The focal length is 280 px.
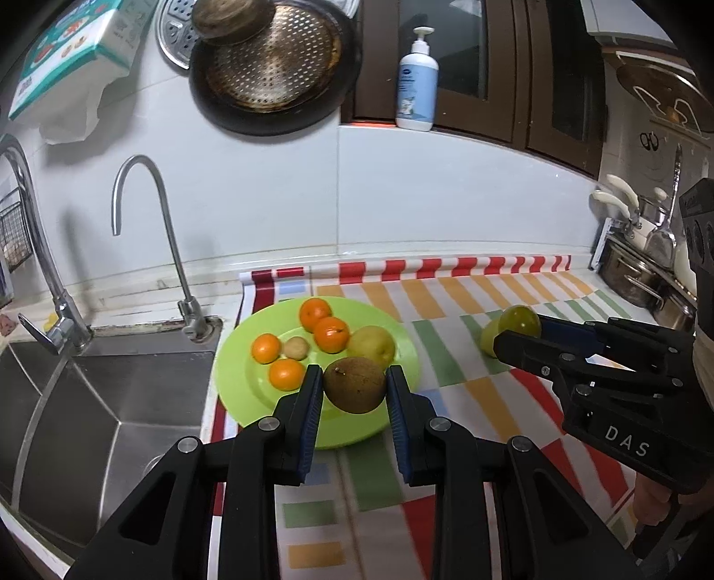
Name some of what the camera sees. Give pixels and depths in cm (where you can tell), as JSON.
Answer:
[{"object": "sink", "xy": [103, 401]}, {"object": "green plate", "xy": [250, 393], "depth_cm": 25.2}, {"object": "striped cloth", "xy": [446, 307], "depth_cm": 40.4}, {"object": "little tan fruit", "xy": [296, 348], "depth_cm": 29.2}, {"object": "yellow pear-like fruit", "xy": [372, 345], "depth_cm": 26.8}, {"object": "brown fruit", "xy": [354, 391], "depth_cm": 10.7}]

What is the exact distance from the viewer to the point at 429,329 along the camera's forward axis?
1.184 ft

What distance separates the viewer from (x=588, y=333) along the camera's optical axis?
116 mm

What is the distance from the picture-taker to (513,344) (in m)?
0.132

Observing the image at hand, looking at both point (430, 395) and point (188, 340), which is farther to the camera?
point (188, 340)

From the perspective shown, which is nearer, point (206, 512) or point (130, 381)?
point (206, 512)

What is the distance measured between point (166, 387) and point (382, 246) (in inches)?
15.35

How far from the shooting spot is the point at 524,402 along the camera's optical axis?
253mm

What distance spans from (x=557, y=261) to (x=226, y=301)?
2.328 feet

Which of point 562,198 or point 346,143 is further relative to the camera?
point 562,198

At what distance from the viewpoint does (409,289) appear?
44.3cm

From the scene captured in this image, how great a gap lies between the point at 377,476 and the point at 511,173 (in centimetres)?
51.9

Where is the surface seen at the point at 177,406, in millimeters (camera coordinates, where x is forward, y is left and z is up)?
(256, 207, -121)

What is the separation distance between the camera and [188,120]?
0.266m

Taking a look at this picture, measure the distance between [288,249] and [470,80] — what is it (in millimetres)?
476

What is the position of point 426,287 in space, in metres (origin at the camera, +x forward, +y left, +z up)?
(0.448, -0.121, 0.026)

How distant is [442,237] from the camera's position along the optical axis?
46.1 centimetres

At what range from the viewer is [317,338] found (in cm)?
30.0
